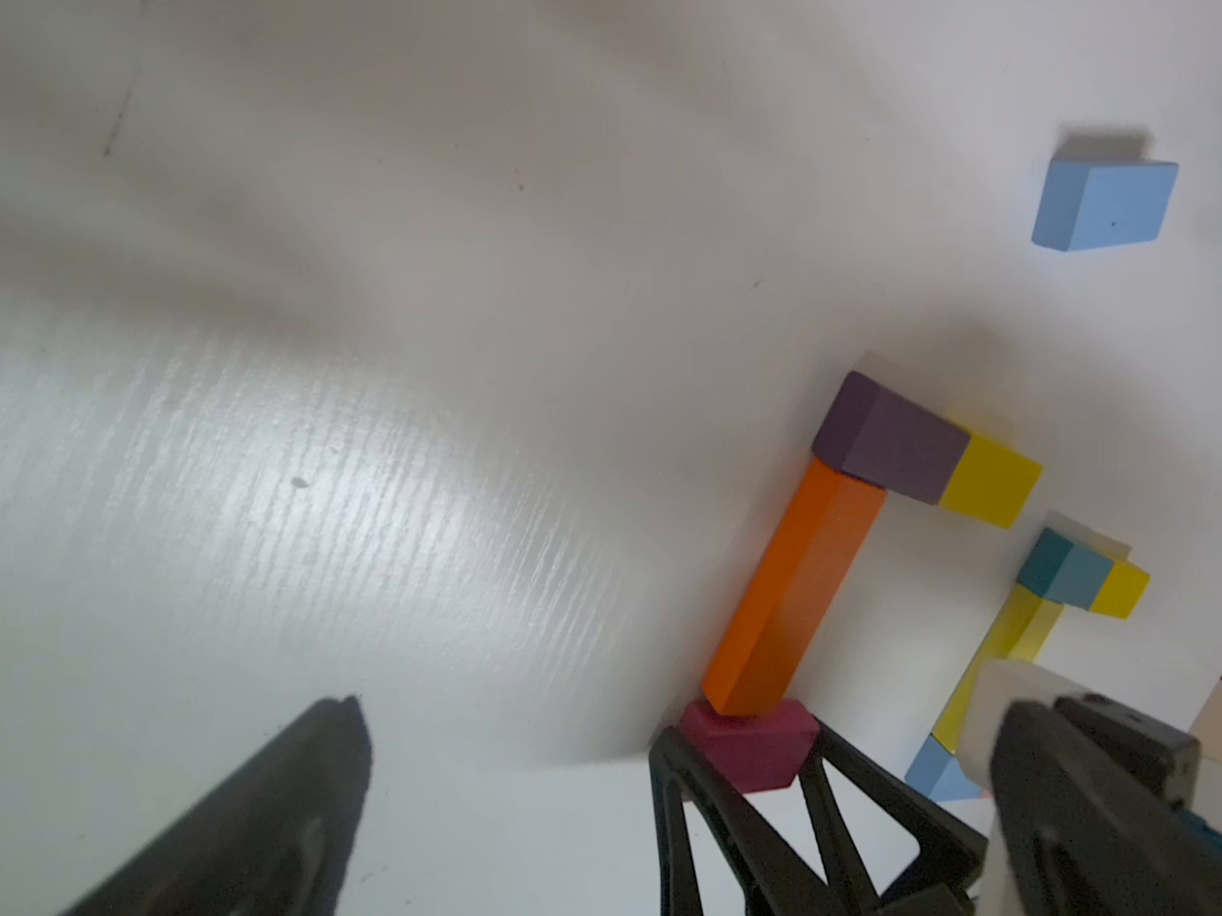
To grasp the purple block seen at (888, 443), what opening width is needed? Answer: 0.029 m
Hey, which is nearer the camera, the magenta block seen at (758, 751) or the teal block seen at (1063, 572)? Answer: the magenta block
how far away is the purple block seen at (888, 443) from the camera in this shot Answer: 0.218 m
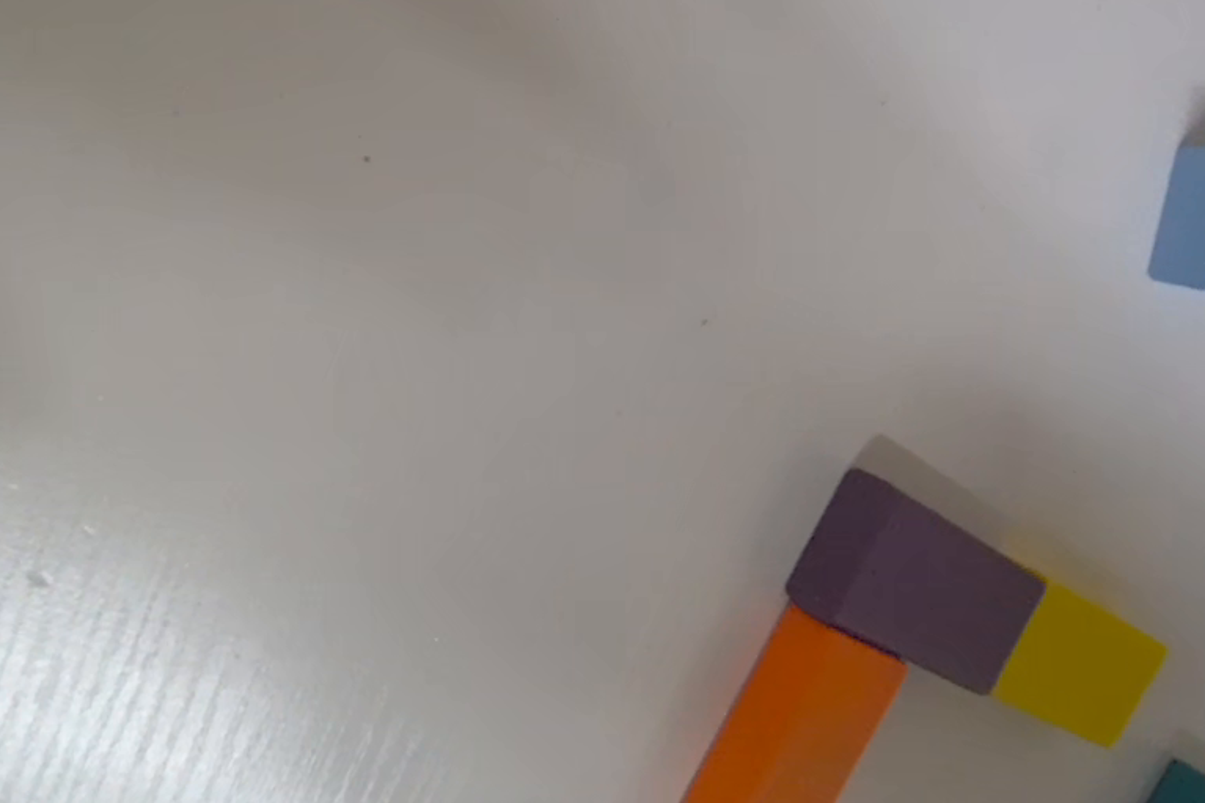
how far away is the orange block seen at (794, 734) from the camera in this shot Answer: 0.223 m
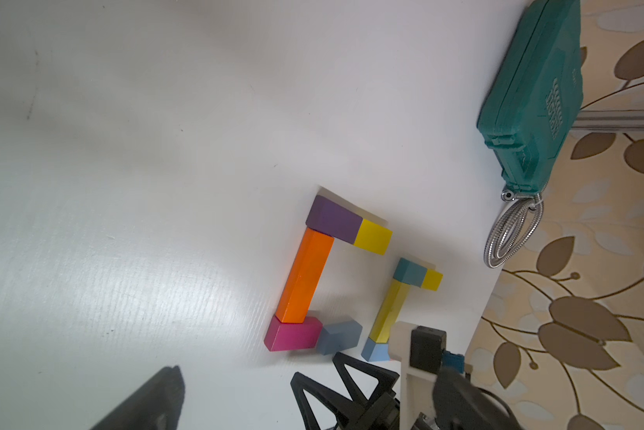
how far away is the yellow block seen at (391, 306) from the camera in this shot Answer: 0.368 m
